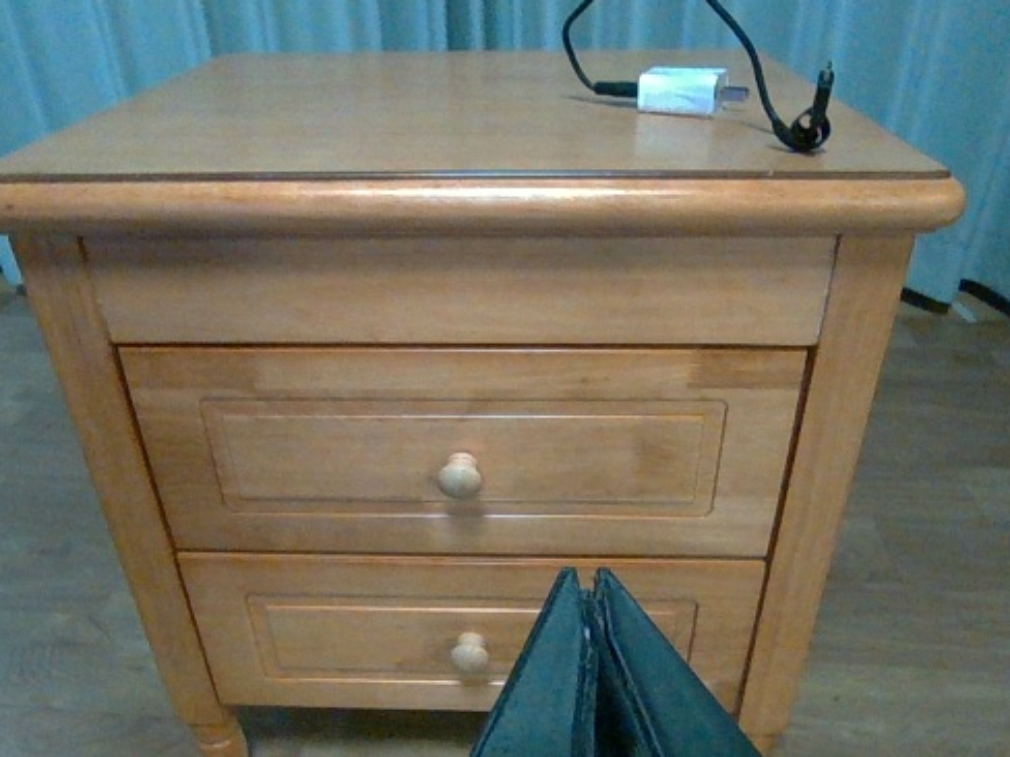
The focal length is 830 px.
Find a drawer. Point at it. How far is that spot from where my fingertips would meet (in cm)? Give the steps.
Where the fingertips would meet: pixel (562, 587), depth: about 10.0 cm
Drawer: pixel (282, 449), depth: about 47.0 cm
Ahead = object depth - fingertip depth = 47.0 - 10.0 = 37.0 cm
Right of the fingertips: about -13.1 cm
Down from the fingertips: about 0.4 cm
Total distance = sqrt(ahead^2 + right^2 + down^2) = sqrt(37.0^2 + (-13.1)^2 + 0.4^2) = 39.3 cm
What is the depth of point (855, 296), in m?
0.40
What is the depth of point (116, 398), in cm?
45.1
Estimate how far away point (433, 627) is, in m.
0.54
